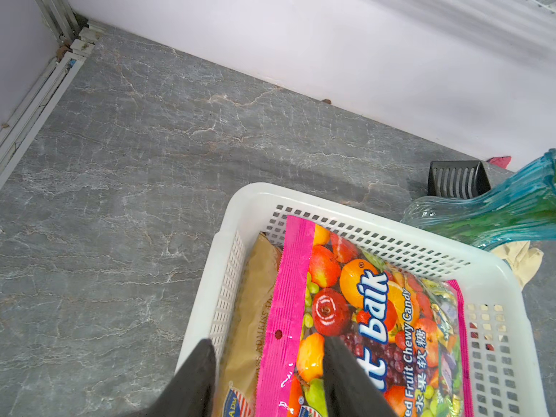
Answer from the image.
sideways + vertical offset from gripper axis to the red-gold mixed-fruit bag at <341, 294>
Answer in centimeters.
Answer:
7.8 to the right; 9.7 down
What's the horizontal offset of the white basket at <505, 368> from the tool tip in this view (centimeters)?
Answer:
26.3 to the right
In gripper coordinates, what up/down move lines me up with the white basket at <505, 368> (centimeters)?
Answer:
17.6 down
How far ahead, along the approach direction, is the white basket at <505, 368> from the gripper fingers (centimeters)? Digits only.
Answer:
10.3
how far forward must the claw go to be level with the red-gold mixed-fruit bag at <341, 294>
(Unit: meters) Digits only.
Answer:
0.127
